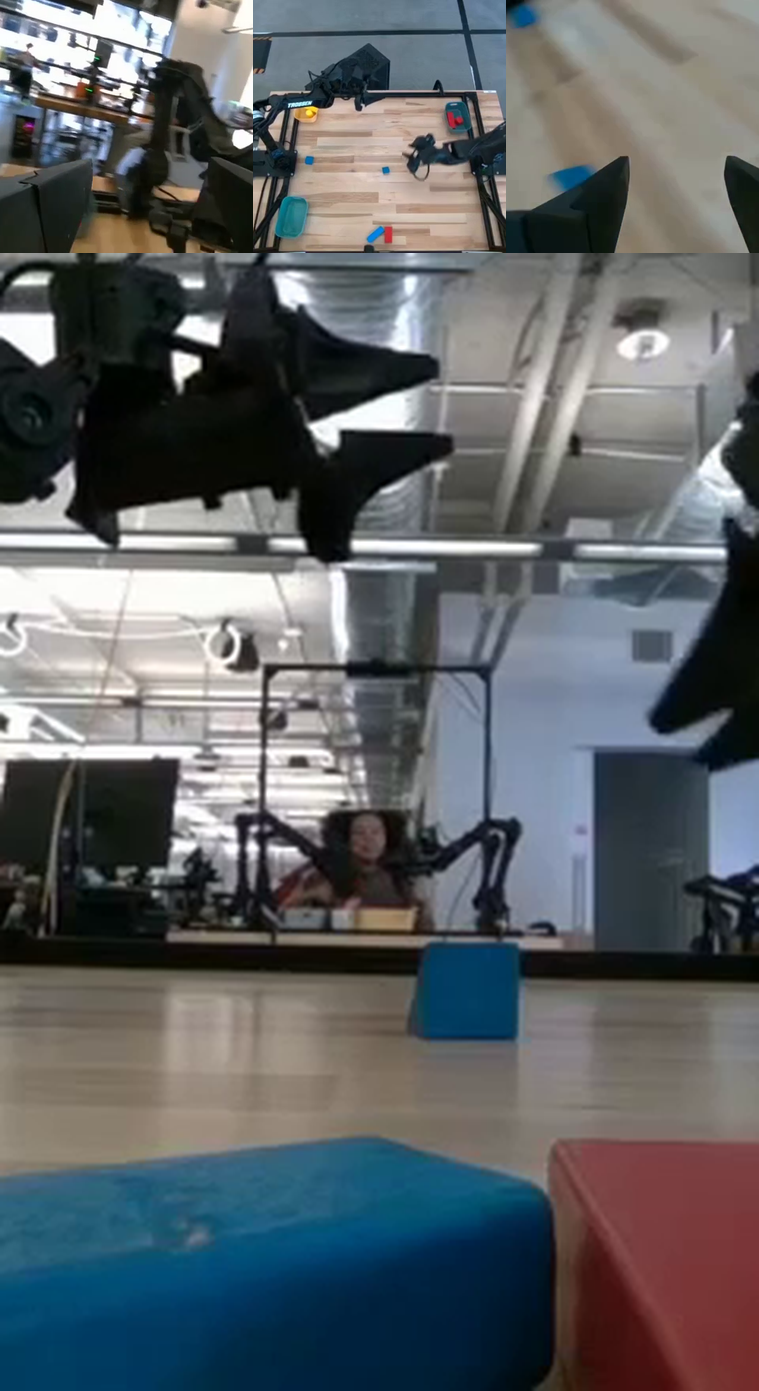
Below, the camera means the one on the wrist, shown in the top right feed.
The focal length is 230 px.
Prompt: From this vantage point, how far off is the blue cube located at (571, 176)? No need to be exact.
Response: 0.24 meters.

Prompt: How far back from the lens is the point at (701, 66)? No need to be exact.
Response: 0.28 meters.

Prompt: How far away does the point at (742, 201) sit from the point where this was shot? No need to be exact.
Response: 0.08 meters.

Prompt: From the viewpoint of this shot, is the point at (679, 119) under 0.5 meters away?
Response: Yes.

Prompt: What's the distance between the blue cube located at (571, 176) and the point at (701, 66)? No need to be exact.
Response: 0.20 meters.

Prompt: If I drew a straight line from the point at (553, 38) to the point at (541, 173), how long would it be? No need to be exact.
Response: 0.24 meters.

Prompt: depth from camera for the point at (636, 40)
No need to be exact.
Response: 0.34 meters.

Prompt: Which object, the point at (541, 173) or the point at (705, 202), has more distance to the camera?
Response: The point at (541, 173).

